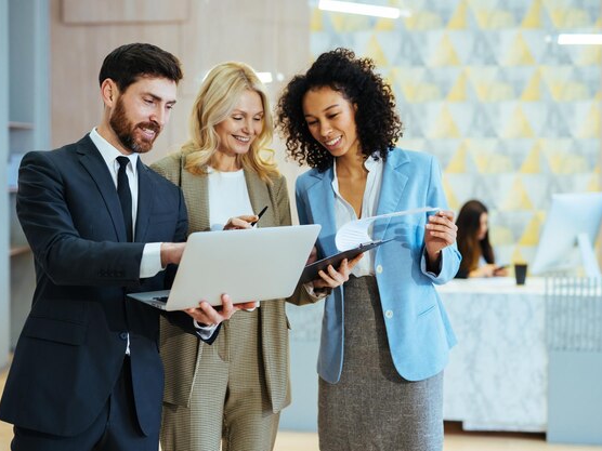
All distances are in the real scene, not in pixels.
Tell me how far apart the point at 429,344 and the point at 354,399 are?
0.85 ft

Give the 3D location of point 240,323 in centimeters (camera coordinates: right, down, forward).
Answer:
(-17, 28, 233)

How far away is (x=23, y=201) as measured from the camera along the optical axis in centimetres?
181

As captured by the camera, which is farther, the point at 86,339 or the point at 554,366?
the point at 554,366

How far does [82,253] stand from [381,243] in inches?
31.4

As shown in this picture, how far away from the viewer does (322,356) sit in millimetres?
2357

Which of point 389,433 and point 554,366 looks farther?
point 554,366

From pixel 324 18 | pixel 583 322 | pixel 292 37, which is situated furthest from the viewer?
pixel 324 18

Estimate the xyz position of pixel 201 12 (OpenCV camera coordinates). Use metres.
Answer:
(-0.64, -1.39, 5.35)

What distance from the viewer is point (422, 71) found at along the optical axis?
6334 millimetres

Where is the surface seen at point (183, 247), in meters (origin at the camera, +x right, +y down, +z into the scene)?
(-0.25, 0.05, 1.74)

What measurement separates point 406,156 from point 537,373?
223 cm

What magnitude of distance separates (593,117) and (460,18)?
4.06ft

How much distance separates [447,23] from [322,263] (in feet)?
15.3

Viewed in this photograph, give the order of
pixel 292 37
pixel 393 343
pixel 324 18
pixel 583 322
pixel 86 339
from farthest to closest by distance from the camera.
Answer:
pixel 324 18 > pixel 292 37 > pixel 583 322 > pixel 393 343 > pixel 86 339

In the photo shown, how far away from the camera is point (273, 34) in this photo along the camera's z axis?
526cm

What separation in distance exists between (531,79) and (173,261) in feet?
16.5

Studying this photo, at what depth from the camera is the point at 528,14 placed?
6.19 metres

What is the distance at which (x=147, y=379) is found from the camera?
75.5 inches

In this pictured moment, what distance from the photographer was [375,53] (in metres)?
6.36

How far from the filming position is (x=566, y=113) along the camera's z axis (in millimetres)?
6213

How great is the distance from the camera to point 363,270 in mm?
2290

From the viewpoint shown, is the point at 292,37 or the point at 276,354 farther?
the point at 292,37
